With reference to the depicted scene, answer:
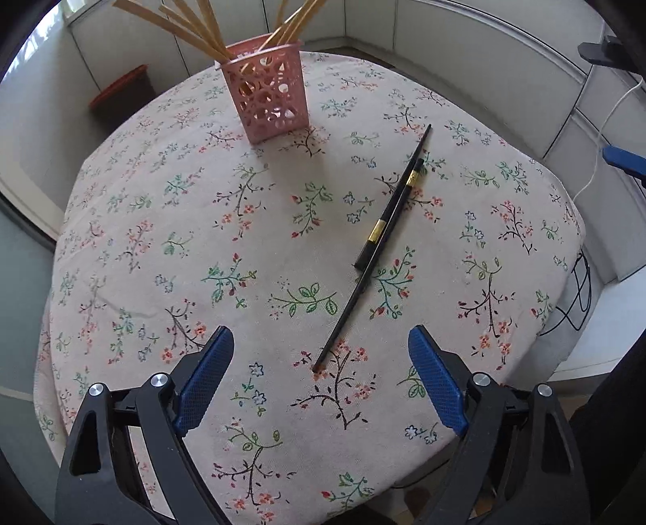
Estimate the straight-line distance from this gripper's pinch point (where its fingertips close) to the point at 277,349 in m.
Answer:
0.038

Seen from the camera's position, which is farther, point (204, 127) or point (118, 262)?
point (204, 127)

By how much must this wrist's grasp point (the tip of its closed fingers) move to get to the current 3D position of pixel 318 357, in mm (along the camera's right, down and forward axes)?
(-3, 22, 15)

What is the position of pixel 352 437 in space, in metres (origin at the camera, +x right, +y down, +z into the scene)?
(0.017, 0.104, 0.123)

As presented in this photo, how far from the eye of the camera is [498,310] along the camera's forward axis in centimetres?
14.7

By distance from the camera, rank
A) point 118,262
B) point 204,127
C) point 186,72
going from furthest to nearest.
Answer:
point 186,72, point 204,127, point 118,262

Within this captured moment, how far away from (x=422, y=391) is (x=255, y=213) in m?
0.177

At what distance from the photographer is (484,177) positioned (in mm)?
198

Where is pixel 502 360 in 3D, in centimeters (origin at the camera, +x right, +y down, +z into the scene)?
(12.6, 6.8, 13.2)

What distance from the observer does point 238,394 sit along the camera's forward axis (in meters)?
0.136

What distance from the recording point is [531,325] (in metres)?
0.139

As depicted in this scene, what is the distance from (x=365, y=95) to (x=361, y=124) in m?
0.074

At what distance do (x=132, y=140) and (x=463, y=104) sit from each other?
0.944 metres

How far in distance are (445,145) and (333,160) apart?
12.3 centimetres

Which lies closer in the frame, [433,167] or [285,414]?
[285,414]

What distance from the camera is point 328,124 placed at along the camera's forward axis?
0.237 m

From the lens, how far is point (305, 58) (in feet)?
1.097

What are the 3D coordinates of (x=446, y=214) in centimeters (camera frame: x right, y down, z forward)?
(10.0, -4.0, 18.2)

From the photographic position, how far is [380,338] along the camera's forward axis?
14.8 centimetres

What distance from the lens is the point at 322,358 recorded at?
0.144 metres

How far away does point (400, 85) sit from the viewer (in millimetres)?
276

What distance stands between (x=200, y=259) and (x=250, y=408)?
116 millimetres

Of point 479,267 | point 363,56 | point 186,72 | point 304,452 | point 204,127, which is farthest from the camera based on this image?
point 363,56

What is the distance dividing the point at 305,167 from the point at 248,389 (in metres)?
0.182

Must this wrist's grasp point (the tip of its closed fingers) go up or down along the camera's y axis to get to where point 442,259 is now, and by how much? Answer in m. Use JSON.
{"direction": "up", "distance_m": 0.039}

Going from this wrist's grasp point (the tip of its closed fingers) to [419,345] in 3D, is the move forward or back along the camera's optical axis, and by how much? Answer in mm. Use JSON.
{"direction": "back", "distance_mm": 29}

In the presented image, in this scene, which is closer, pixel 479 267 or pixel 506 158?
pixel 479 267
